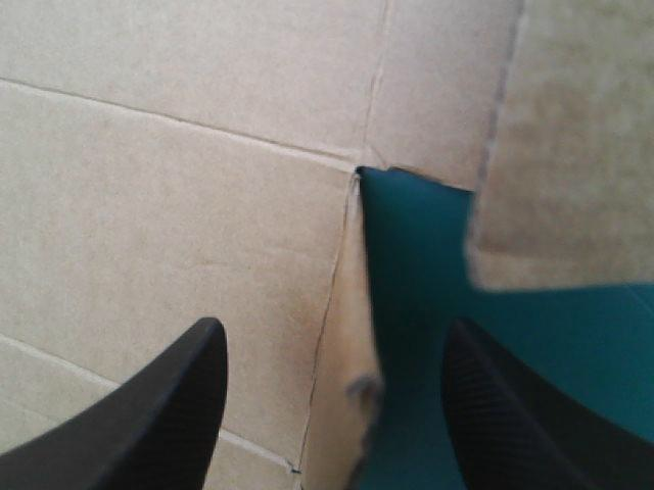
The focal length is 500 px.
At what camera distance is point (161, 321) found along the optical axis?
176 millimetres

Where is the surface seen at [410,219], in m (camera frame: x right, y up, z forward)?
(0.023, 0.000, 0.137)

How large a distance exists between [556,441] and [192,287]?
12.4 centimetres

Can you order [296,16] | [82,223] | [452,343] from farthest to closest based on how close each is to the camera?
1. [82,223]
2. [296,16]
3. [452,343]

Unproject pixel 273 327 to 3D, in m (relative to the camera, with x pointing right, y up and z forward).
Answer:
(-0.017, -0.034, 0.160)

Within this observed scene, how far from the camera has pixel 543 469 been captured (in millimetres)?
70

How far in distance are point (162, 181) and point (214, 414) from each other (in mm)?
81

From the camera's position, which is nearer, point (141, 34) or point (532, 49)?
point (532, 49)

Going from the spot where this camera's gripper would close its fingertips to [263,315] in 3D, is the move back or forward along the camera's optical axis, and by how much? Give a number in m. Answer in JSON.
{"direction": "forward", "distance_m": 0.038}

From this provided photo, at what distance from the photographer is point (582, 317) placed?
0.126m

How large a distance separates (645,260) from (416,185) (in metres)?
0.056

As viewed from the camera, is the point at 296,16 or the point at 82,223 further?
the point at 82,223

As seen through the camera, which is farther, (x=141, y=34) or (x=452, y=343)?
(x=141, y=34)

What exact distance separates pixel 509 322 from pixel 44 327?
0.564 ft

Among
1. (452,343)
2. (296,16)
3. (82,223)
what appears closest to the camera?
(452,343)

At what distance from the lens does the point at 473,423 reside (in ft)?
0.328

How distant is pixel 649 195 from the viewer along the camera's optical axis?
11.5cm

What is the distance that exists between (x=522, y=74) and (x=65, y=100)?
143 millimetres

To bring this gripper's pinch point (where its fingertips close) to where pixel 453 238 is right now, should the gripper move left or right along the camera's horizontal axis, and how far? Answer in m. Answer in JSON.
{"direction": "right", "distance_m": 0.032}

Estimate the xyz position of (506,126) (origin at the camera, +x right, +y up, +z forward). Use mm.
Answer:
(44, 23, 123)

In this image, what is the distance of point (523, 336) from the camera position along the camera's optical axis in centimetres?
13.2

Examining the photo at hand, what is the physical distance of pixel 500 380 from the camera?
0.089 metres

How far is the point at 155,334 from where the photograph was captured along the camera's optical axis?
0.179 metres

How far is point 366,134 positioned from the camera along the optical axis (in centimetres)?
13.6

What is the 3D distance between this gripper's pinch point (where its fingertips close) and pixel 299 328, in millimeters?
35

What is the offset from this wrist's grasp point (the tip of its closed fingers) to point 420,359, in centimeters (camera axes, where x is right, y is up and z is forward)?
(2.6, -0.7, 2.2)

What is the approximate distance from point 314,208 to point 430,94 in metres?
0.045
